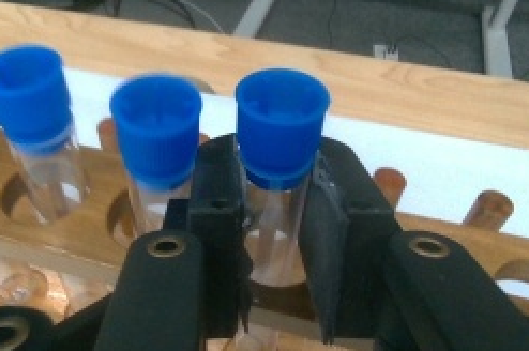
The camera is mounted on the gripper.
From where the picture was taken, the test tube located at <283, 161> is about 7 cm away.
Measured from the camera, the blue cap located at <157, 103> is 7 cm away.
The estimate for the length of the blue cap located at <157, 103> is 2 cm.
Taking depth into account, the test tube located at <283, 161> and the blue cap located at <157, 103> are 2 cm apart.
